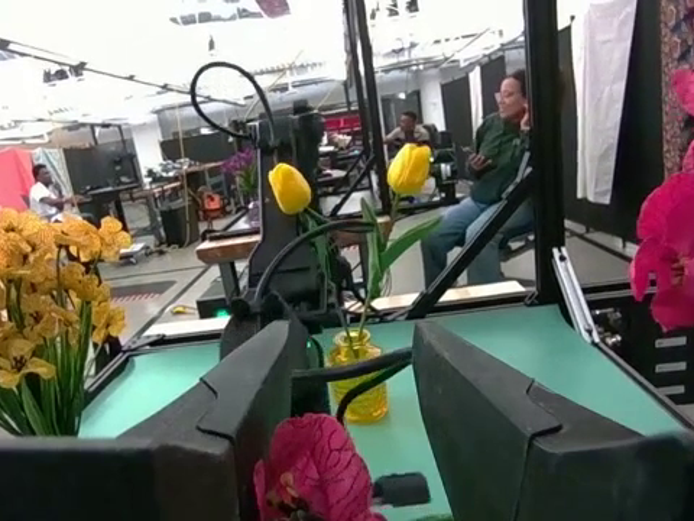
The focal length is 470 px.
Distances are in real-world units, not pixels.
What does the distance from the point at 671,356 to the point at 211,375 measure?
90.6 centimetres

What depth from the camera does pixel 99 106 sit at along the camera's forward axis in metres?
4.655

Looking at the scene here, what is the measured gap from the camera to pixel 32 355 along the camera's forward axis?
0.282 meters

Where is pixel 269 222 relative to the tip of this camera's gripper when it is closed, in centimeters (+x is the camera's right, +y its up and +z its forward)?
(-7.5, 5.6, 32.3)

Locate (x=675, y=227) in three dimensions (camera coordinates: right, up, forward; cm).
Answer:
(6.9, 0.7, 10.2)

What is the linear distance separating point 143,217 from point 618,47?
4.813 meters

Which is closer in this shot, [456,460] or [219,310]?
[456,460]

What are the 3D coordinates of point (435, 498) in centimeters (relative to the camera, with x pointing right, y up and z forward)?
(8.1, -21.8, 43.2)

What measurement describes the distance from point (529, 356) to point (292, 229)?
40.8 cm

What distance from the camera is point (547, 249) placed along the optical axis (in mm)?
797

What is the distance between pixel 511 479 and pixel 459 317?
0.756 metres

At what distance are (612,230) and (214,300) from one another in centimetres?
302.7

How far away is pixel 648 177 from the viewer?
10.436ft

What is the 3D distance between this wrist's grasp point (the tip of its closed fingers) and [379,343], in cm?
64.5

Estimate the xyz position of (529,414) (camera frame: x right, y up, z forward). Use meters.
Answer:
(0.025, -0.021, 0.065)

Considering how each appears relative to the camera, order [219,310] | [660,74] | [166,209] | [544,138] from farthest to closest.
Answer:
[166,209] > [660,74] > [219,310] > [544,138]

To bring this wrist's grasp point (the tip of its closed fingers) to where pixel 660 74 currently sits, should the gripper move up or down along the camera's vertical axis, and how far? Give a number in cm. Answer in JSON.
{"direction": "up", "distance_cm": 114.8}

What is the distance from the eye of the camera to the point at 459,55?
4868 millimetres

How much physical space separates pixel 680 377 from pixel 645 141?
9.525 ft

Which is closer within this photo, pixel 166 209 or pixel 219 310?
pixel 219 310

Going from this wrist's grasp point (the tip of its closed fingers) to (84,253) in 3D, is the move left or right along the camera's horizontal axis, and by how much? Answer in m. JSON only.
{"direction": "left", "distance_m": 0.199}

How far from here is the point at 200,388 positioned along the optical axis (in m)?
0.069

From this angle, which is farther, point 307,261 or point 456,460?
point 307,261

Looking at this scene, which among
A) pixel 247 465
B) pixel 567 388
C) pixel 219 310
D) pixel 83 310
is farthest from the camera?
pixel 219 310

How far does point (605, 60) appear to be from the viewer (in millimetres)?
3297

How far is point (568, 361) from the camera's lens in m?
0.631

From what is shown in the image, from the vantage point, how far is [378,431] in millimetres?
537
